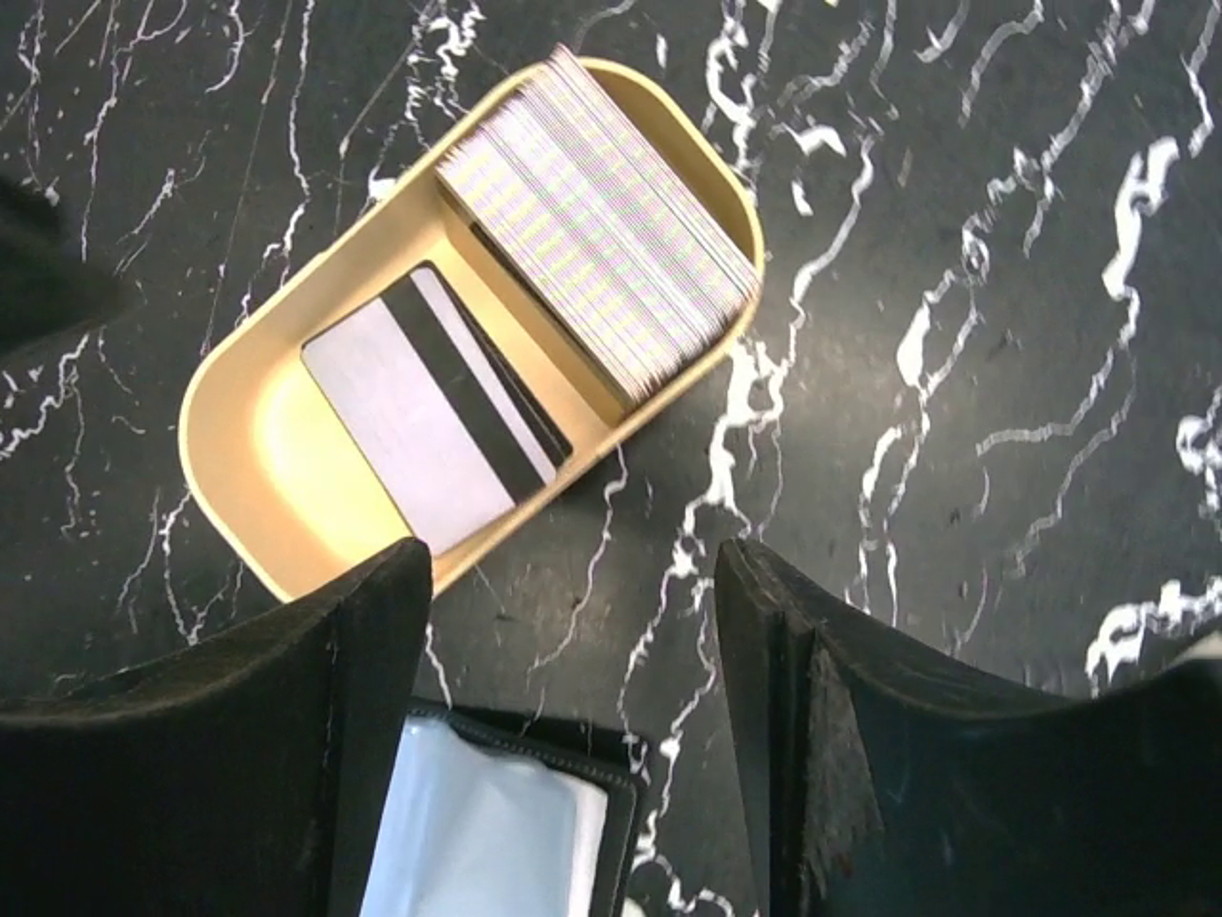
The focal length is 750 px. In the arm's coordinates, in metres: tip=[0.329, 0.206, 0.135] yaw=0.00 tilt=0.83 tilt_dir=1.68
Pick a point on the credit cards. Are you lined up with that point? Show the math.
Credit cards: at (602, 218)
Where the gripper would land if lowered vertically: (617, 494)
Gap right in the image ≈ 0.000 m
Gap up in the image ≈ 0.081 m
Image right, in the arm's axes = (cos(yaw), sin(yaw)) = (cos(0.00), sin(0.00)) = (1.000, 0.000)
Image up, in the arm's axes = (-sin(yaw), cos(yaw)) = (0.000, 1.000)
Move = gap right × image right + gap up × image up = 0.000 × (1.000, 0.000) + 0.081 × (0.000, 1.000) = (0.000, 0.081) m
Target = tip + move = (0.329, 0.206) + (0.000, 0.081) = (0.329, 0.287) m
Distance to move = √(0.000² + 0.081²) = 0.081 m
Lined up (within 0.02 m)? 0.081 ≥ 0.02, so no
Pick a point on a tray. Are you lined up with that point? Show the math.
Tray: at (226, 469)
Where the gripper would land if lowered vertically: (617, 494)
Gap right in the image ≈ -0.127 m
Gap up in the image ≈ 0.009 m
Image right, in the arm's axes = (cos(yaw), sin(yaw)) = (cos(0.00), sin(0.00)) = (1.000, 0.000)
Image up, in the arm's axes = (-sin(yaw), cos(yaw)) = (0.000, 1.000)
Move = gap right × image right + gap up × image up = -0.127 × (1.000, 0.000) + 0.009 × (0.000, 1.000) = (-0.127, 0.009) m
Target = tip + move = (0.329, 0.206) + (-0.127, 0.009) = (0.202, 0.215) m
Distance to move = √((-0.127)² + 0.009²) = 0.127 m
Lined up (within 0.02 m)? 0.127 ≥ 0.02, so no
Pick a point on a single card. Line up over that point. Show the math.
Single card: at (411, 449)
Where the gripper would land if lowered vertically: (617, 494)
Gap right in the image ≈ -0.071 m
Gap up in the image ≈ 0.016 m
Image right, in the arm's axes = (cos(yaw), sin(yaw)) = (cos(0.00), sin(0.00)) = (1.000, 0.000)
Image up, in the arm's axes = (-sin(yaw), cos(yaw)) = (0.000, 1.000)
Move = gap right × image right + gap up × image up = -0.071 × (1.000, 0.000) + 0.016 × (0.000, 1.000) = (-0.071, 0.016) m
Target = tip + move = (0.329, 0.206) + (-0.071, 0.016) = (0.258, 0.222) m
Distance to move = √((-0.071)² + 0.016²) = 0.073 m
Already lined up (within 0.02 m)? 0.073 ≥ 0.02, so no
